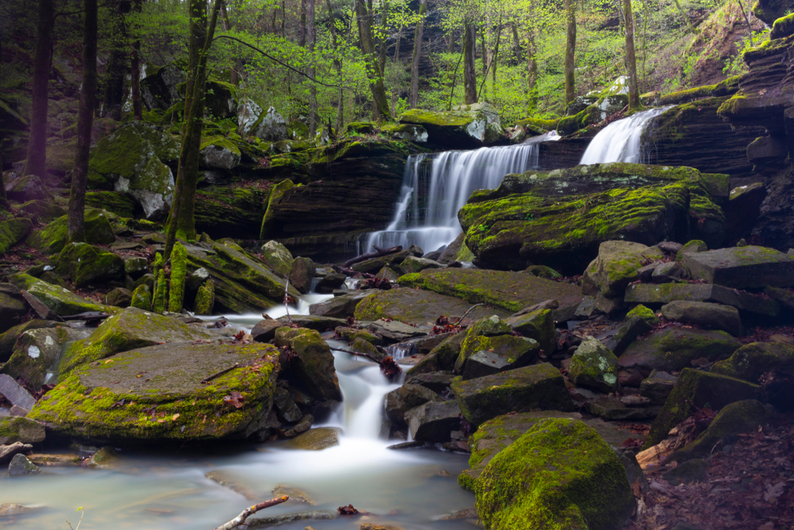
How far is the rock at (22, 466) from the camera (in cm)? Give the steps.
Endpoints: (8, 470), (40, 470)
Real span ≈ 28.8 cm
Apparent span = 40 - 8 = 32 px
Focal length ≈ 460 px
Distance from the camera = focal length · real span / apparent span = 460 · 28.8 / 32 = 414.0 cm
